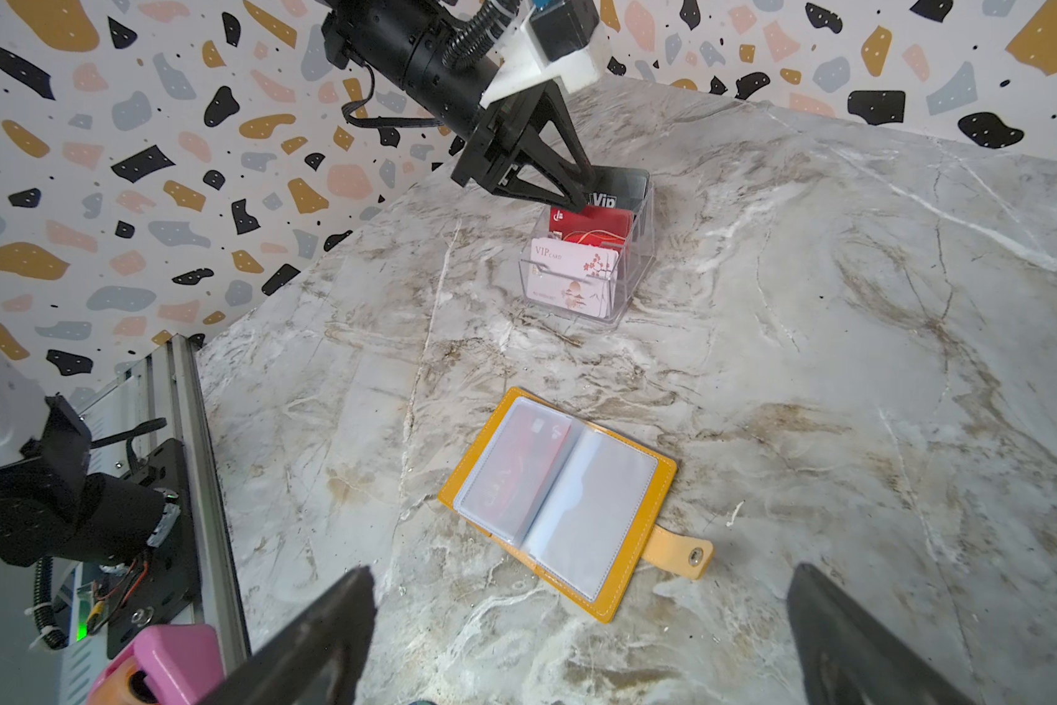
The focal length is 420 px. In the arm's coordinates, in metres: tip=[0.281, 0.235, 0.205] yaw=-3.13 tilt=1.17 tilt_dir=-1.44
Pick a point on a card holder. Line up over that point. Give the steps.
Card holder: pixel (555, 484)
Where the gripper would land: (668, 663)
Offset right in the image ≈ -0.066 m
Offset up in the image ≈ 0.101 m
Image right, in the arm's axes = (cos(yaw), sin(yaw)) = (cos(-3.13), sin(-3.13)) = (-1.000, -0.012)
Image up, in the arm's axes = (-sin(yaw), cos(yaw)) = (0.012, -1.000)
Move = offset right × image right + offset up × image up = -0.066 × (-1.000, -0.012) + 0.101 × (0.012, -1.000) = (0.067, -0.100) m
New position = tip + move = (0.281, 0.235) + (0.067, -0.100) = (0.348, 0.135) m
Length of the move = √(0.067² + (-0.100)²) = 0.120 m
Already lined up (within 0.02 m)? 0.120 ≥ 0.02, so no
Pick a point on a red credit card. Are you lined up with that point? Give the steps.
Red credit card: pixel (597, 227)
Where the gripper would land: (668, 663)
Offset right in the image ≈ -0.016 m
Offset up in the image ≈ 0.302 m
Image right, in the arm's axes = (cos(yaw), sin(yaw)) = (cos(-3.13), sin(-3.13)) = (-1.000, -0.012)
Image up, in the arm's axes = (-sin(yaw), cos(yaw)) = (0.012, -1.000)
Move = offset right × image right + offset up × image up = -0.016 × (-1.000, -0.012) + 0.302 × (0.012, -1.000) = (0.020, -0.302) m
New position = tip + move = (0.281, 0.235) + (0.020, -0.302) = (0.301, -0.067) m
Length of the move = √(0.020² + (-0.302)²) = 0.303 m
Lined up (within 0.02 m)? 0.303 ≥ 0.02, so no
